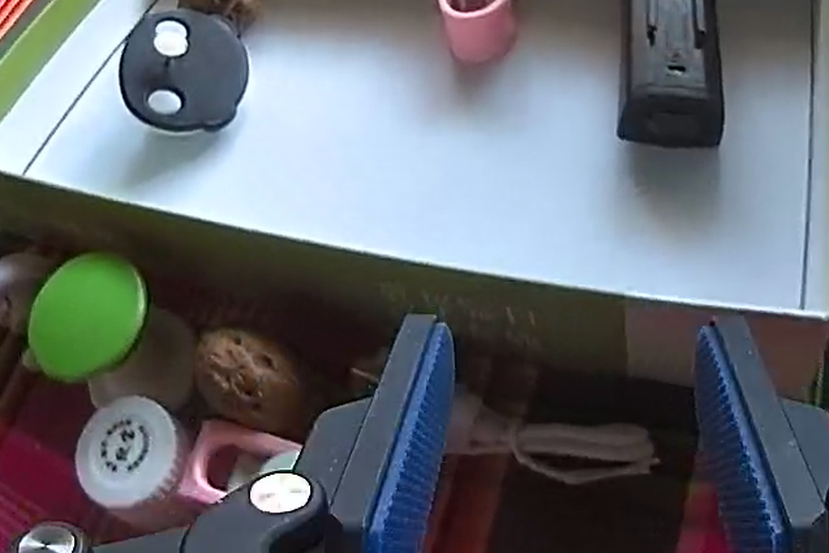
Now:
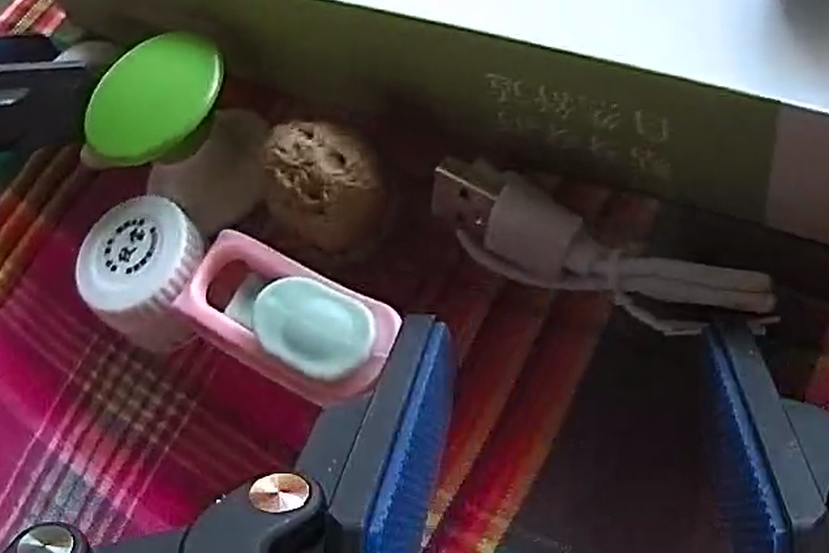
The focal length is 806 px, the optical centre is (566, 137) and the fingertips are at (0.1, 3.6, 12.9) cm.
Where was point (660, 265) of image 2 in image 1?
[552, 430]
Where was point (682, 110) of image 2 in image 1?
[544, 305]
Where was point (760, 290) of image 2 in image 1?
[639, 441]
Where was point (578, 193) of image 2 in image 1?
[470, 367]
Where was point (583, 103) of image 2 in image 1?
[460, 302]
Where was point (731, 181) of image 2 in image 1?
[595, 351]
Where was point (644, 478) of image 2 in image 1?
out of view
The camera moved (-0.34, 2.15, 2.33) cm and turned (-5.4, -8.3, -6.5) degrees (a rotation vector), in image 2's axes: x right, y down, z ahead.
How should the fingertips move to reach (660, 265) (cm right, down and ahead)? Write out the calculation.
Match in image 1: (552, 430)
Lens distortion: too large to triangulate
Depth by eye ≈ 12.9 cm
Right of the camera = (x − centre x) × depth ÷ focal length = (660 − 566) × 12.9 ÷ 806 = 1.5 cm
Down from the camera = (y − centre y) × depth ÷ focal length = (265 − 137) × 12.9 ÷ 806 = 2.0 cm
From the fingertips = (right, down, depth) − fingertips = (1.5, 2.0, 12.9) − (0.1, 3.6, 12.9) = (1.4, -1.6, 0.0) cm
If I closed now, would that point be between the fingertips? maybe
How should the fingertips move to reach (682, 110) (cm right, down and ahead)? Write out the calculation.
Match in image 1: (544, 305)
Lens distortion: small
With the camera's turn undone = (544, 305) rotated by (5.4, 8.3, 6.5) degrees = (646, 231)
Disparity in y = 231 − 110 = 121 px
Pixels from centre = 231 − 137 = 94 px
Depth = (focal length × move down − pixels from centre × move ahead) ÷ disparity = (806 × 2.15 − 94 × 2.33) ÷ 121 = (1732.9 − 219.02) ÷ 121 = 1513.88 ÷ 121 = 12.5 cm
Right of the camera = (x − centre x) × depth ÷ focal length = (682 − 566) × 12.5 ÷ 806 = 1.8 cm
Down from the camera = (y − centre y) × depth ÷ focal length = (110 − 137) × 12.5 ÷ 806 = -0.4 cm
From the fingertips = (right, down, depth) − fingertips = (1.8, -0.4, 12.5) − (0.1, 3.6, 12.9) = (1.7, -4.0, -0.4) cm
If I closed now, would that point be between the fingertips? no
